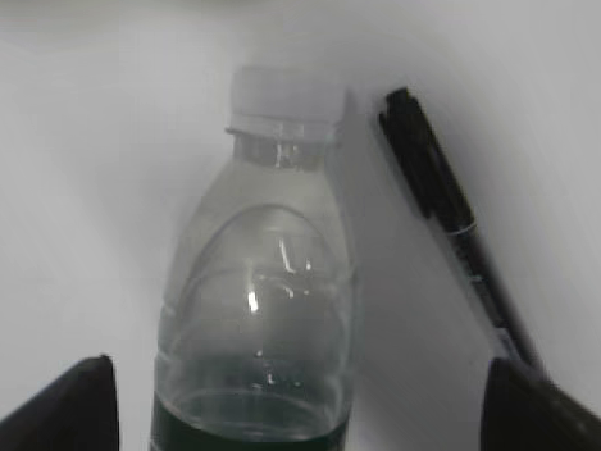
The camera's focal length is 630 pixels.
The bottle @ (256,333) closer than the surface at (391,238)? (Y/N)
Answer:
Y
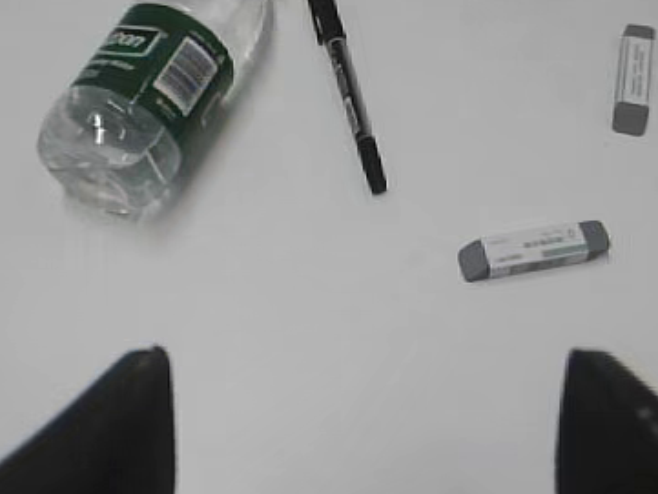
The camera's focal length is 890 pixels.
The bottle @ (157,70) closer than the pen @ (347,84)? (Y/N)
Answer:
Y
